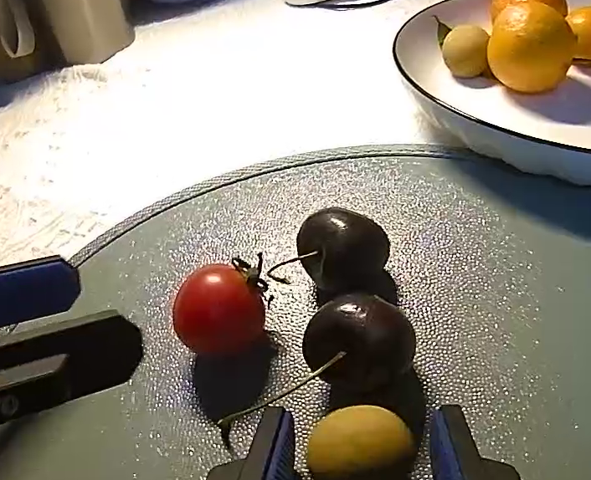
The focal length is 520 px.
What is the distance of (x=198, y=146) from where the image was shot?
0.25 meters

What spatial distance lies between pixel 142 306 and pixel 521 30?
0.19 metres

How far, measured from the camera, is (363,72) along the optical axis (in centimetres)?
27.1

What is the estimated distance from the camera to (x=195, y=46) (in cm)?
34.7

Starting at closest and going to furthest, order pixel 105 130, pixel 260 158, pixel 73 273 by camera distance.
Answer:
pixel 73 273
pixel 260 158
pixel 105 130

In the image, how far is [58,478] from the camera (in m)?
0.14

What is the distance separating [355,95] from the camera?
0.835 ft

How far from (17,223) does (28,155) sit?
0.07 meters

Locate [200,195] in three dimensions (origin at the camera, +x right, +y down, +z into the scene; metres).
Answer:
(-0.041, -0.019, 0.218)

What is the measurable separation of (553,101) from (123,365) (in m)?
0.21

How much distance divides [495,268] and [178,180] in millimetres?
145

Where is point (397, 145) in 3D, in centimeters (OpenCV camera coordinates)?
(4.2, -4.0, 21.3)

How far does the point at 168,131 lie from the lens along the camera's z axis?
0.872 feet

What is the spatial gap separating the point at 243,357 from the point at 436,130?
0.434 feet

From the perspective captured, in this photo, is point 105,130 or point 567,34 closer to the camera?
point 567,34

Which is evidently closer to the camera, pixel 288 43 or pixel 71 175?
pixel 71 175

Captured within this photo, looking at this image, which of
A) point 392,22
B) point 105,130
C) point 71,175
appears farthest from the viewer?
point 392,22

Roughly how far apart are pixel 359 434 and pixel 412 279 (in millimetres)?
68

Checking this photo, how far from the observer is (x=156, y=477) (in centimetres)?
13.2

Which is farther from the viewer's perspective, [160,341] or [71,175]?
[71,175]

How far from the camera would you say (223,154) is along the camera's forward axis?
0.24 metres

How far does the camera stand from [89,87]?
337 mm

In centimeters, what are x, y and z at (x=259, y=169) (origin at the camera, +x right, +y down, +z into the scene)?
(-1.6, -3.1, 22.2)
